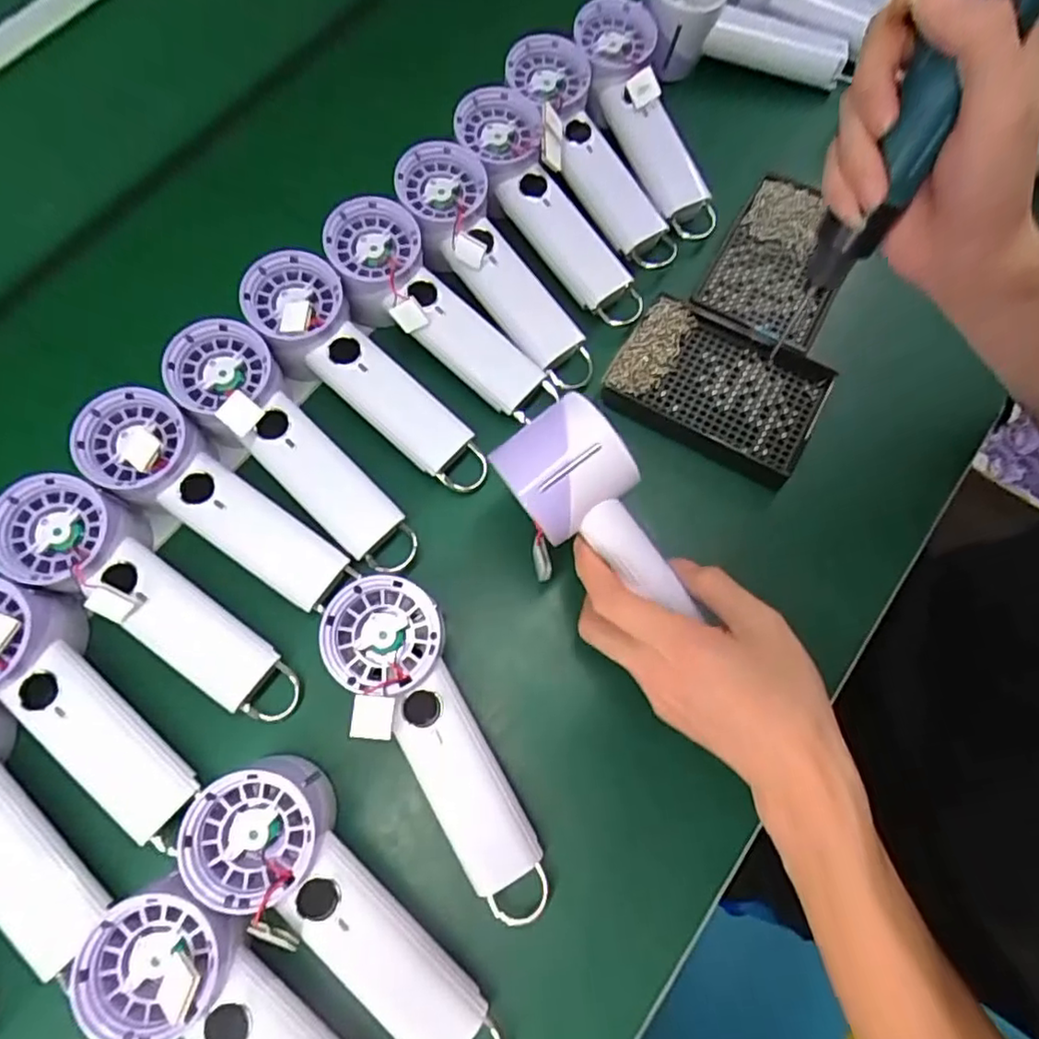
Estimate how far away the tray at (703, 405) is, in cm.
44.4
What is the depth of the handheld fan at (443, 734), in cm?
35.2
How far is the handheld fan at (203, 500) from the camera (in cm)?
40.8
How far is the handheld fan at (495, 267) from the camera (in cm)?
45.2
